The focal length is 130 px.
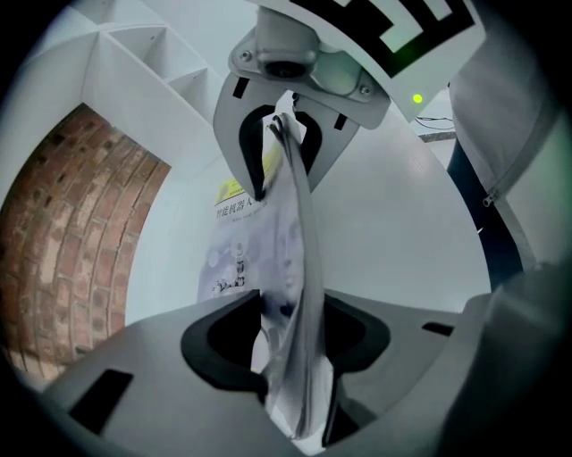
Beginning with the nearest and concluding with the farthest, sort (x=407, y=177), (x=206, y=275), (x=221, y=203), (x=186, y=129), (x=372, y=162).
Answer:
(x=407, y=177), (x=372, y=162), (x=206, y=275), (x=221, y=203), (x=186, y=129)

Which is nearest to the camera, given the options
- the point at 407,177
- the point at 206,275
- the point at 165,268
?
the point at 407,177

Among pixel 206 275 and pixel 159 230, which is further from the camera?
pixel 159 230

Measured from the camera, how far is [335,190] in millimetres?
131

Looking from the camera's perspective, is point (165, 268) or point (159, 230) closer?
point (165, 268)

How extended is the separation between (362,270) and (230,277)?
12.8cm

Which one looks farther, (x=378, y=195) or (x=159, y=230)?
(x=159, y=230)

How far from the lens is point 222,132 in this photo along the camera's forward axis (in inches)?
3.08

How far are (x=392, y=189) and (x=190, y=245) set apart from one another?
300 mm

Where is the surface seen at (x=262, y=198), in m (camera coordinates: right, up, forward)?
(-0.025, 0.030, 0.138)

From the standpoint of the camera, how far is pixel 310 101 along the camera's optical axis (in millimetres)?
60

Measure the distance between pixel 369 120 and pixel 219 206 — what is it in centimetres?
20.4

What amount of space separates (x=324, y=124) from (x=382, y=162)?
9.4cm

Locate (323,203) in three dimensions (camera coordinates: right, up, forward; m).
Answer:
(0.036, 0.023, 0.131)

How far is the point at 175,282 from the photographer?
0.200 meters

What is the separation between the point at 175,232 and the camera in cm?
25.6

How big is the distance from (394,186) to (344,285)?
0.101m

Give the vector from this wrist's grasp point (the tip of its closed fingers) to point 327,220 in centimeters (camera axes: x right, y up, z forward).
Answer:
(3.0, 5.9, 1.3)

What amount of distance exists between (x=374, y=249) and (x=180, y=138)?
506mm

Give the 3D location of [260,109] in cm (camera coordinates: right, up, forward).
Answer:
(-1.6, 7.4, 6.8)

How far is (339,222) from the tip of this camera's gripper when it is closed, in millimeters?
70

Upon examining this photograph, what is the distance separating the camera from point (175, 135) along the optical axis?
27.8 cm

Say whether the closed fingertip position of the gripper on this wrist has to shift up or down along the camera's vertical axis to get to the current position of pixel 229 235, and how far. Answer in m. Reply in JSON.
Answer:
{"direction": "up", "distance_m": 0.044}

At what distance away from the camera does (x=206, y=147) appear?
32.9 centimetres

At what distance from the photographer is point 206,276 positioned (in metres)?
0.156

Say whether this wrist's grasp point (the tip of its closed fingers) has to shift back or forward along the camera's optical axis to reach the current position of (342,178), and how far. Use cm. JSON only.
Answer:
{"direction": "forward", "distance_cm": 2.3}

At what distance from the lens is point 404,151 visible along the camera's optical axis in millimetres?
113
